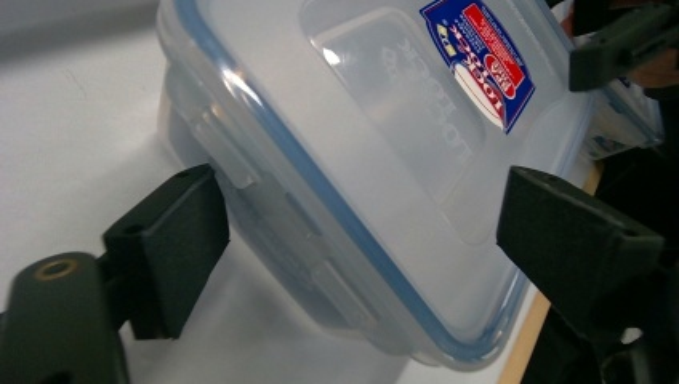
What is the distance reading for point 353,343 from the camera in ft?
0.467

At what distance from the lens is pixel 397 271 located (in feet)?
0.277

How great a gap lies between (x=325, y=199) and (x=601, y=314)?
63mm

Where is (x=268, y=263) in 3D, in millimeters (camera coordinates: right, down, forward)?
(-27, 27, 131)

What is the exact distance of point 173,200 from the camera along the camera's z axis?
0.077 meters

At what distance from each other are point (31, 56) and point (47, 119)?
2.5cm

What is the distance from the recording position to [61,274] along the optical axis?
62 millimetres

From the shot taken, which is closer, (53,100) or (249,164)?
(249,164)

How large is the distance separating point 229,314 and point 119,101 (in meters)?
0.089

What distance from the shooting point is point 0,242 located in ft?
0.329

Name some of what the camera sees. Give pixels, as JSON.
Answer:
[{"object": "smooth shiny lid", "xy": [385, 120]}]

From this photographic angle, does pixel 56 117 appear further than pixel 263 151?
Yes

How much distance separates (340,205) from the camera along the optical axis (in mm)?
78

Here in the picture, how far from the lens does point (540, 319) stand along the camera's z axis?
0.685ft

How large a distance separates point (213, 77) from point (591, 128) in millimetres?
325

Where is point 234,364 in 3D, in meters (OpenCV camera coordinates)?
(-0.036, 0.059, 0.119)

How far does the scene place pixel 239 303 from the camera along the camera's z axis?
0.414ft

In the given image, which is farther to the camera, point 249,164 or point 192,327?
point 192,327
